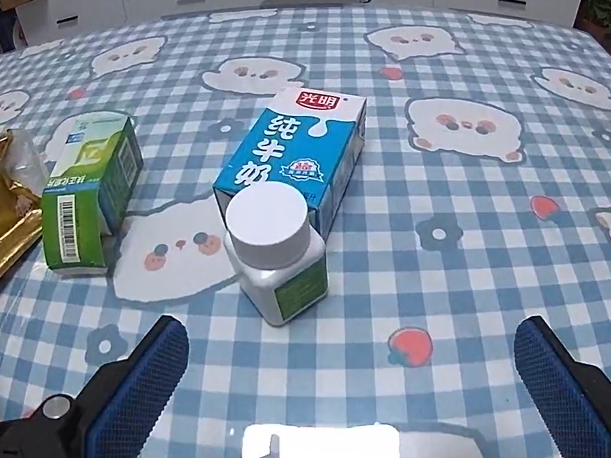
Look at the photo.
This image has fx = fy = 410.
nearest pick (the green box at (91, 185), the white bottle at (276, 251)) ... the white bottle
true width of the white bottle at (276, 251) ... 4.3 centimeters
